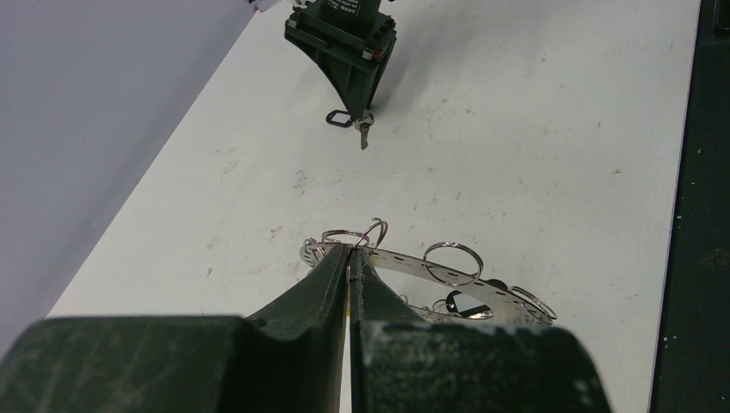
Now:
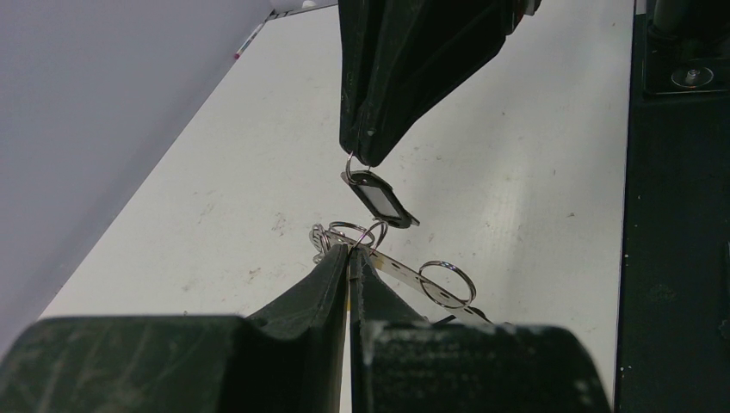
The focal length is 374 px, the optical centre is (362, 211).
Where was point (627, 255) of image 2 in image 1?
[680, 217]
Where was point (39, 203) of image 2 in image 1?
[68, 162]
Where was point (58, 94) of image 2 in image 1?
[77, 51]
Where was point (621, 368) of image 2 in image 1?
[664, 338]
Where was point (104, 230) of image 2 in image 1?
[132, 189]
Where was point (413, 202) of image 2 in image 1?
[440, 158]
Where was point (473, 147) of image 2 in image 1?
[507, 98]
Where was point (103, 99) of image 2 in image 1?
[123, 55]
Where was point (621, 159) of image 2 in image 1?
[681, 108]
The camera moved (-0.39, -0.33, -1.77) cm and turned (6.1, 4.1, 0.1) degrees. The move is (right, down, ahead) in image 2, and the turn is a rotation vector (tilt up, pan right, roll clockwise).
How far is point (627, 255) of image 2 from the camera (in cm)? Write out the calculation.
In image 1: (680, 217)
Lens distortion: small
Without the rotation = (680, 217) rotated by (-6.1, -4.1, -0.1) degrees = (639, 255)
Disparity in x = 639 - 627 = 12 px
Pixels from centre = 639 - 362 = 277 px
Depth = (focal length · move right - pixels from centre · move ahead) / disparity = (374 · (-0.39) - 277 · (-1.77)) / 12 = (-145.86 - (-490.29)) / 12 = 344.43 / 12 = 28.7 cm
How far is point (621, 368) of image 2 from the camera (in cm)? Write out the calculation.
In image 1: (664, 338)
Lens distortion: small
Without the rotation = (664, 338) rotated by (-6.1, -4.1, -0.1) degrees = (634, 375)
Disparity in x = 634 - 621 = 13 px
Pixels from centre = 634 - 362 = 272 px
Depth = (focal length · move right - pixels from centre · move ahead) / disparity = (374 · (-0.39) - 272 · (-1.77)) / 13 = (-145.86 - (-481.44)) / 13 = 335.58 / 13 = 25.8 cm
